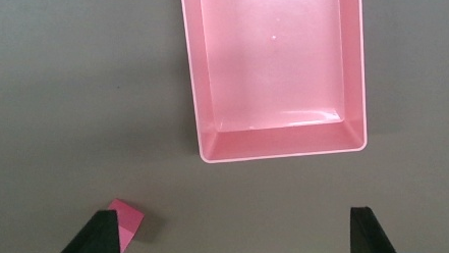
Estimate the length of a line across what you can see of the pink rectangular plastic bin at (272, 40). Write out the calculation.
Physical span ≈ 24.7 cm
Opposite edges: (189, 48), (361, 33)
Apparent span = √((361 − 189)² + (48 − 33)²) = 173 px
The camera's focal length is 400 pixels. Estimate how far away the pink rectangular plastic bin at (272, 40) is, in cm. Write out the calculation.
Depth = focal length × physical span ÷ apparent span = 400 × 24.7 ÷ 173 = 57.1 cm
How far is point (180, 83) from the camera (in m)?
0.649
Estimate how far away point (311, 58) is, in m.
0.638
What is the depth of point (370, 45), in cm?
63.4
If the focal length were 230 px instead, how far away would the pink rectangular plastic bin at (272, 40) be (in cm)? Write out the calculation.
Depth = focal length × physical span ÷ apparent span = 230 × 24.7 ÷ 173 = 32.8 cm
